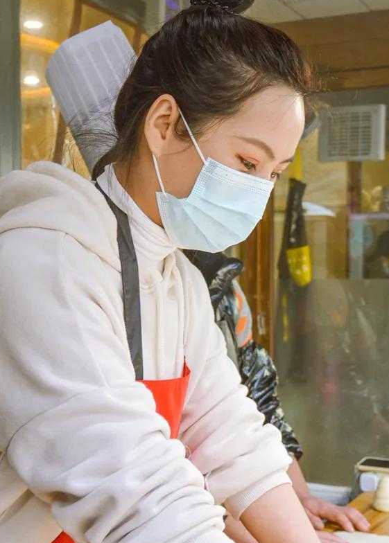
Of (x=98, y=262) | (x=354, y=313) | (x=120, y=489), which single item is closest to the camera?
(x=120, y=489)

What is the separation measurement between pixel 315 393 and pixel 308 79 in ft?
5.28

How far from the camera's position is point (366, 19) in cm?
270

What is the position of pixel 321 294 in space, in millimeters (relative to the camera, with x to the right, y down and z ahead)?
(426, 78, 2764)

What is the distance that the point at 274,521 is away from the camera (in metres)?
1.42

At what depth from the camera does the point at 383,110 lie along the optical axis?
105 inches

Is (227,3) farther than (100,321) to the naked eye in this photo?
Yes

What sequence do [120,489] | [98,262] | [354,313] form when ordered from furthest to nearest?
[354,313], [98,262], [120,489]

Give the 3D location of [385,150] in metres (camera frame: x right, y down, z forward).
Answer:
(0.61, -0.39, 2.66)

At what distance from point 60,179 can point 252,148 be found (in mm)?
287

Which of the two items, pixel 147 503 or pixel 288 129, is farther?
pixel 288 129

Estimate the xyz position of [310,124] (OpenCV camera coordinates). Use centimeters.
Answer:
(21, -26, 150)

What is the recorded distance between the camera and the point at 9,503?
110cm

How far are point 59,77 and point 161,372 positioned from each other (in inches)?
26.7

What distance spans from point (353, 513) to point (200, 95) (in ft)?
4.07

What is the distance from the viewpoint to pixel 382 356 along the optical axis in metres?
2.62

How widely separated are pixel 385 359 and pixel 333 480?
0.44 metres

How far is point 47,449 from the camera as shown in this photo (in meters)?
0.98

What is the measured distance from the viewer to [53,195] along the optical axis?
1.17m

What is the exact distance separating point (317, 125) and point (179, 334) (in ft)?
5.10

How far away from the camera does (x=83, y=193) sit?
1.21 m

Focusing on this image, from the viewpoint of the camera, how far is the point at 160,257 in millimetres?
1324

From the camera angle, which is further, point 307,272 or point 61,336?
point 307,272
